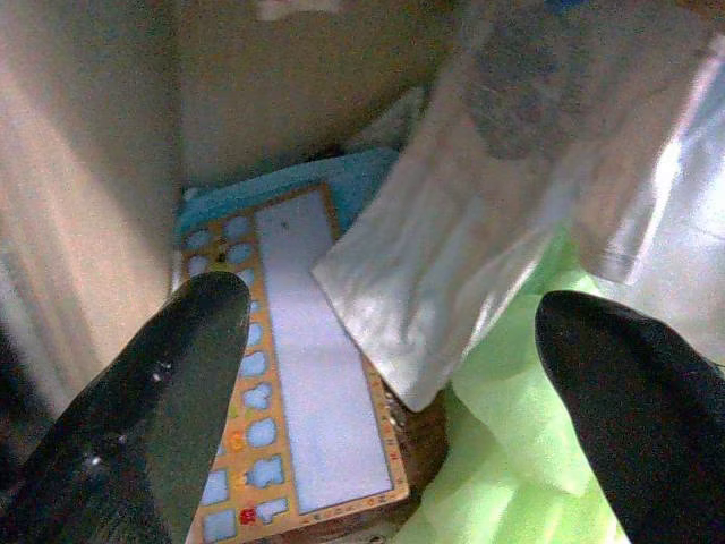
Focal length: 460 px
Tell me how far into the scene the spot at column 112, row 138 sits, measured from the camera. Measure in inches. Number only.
12.8
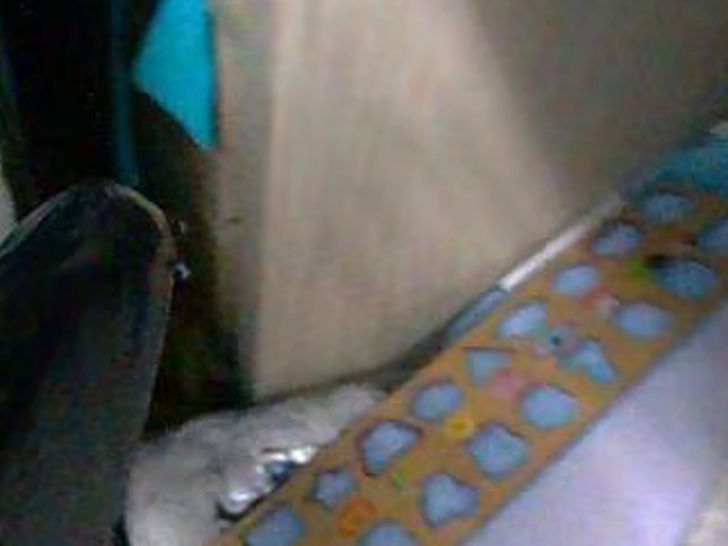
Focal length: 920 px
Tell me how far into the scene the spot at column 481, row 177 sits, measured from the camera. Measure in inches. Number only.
18.8
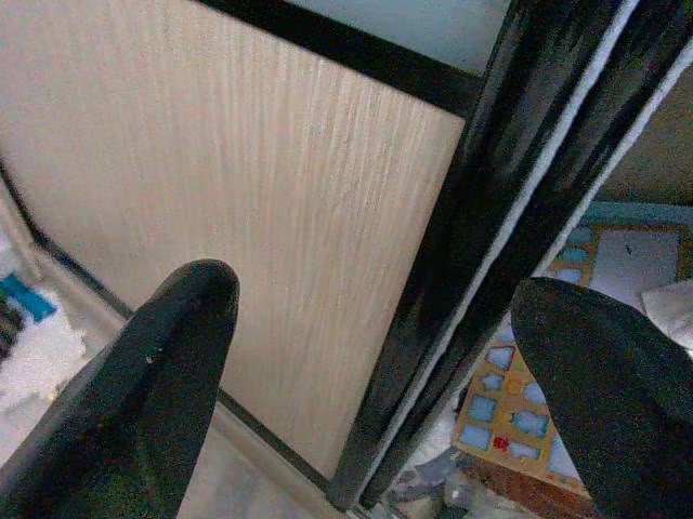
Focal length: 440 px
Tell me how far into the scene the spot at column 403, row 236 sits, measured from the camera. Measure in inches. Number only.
10.7
